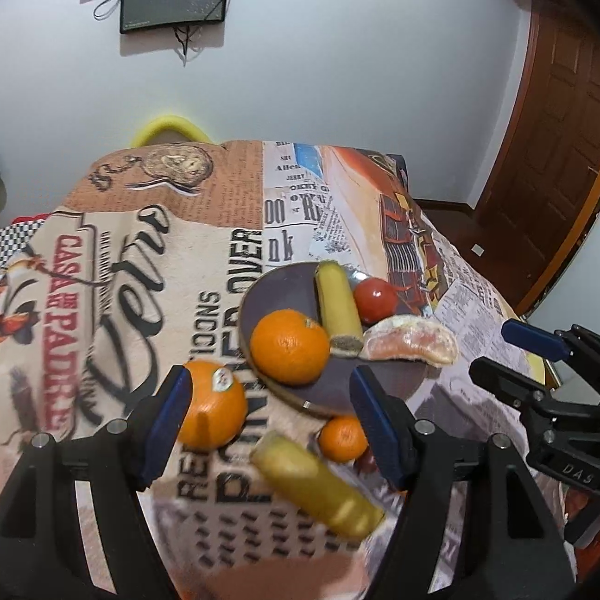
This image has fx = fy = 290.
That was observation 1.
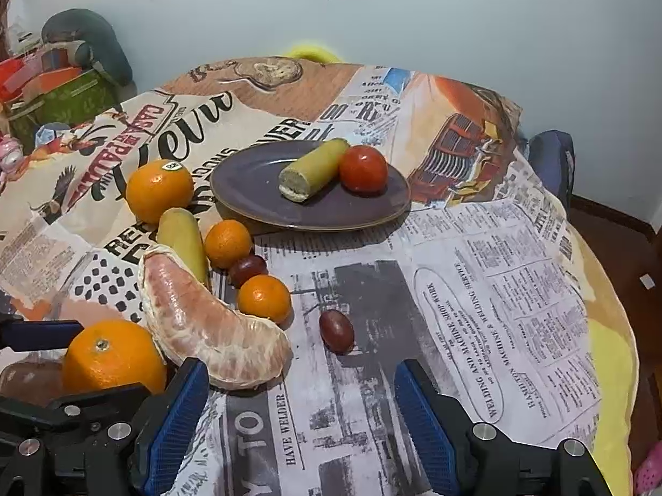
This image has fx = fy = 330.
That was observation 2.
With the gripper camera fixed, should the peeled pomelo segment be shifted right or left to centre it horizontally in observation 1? Left.
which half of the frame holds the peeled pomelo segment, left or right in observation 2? Left.
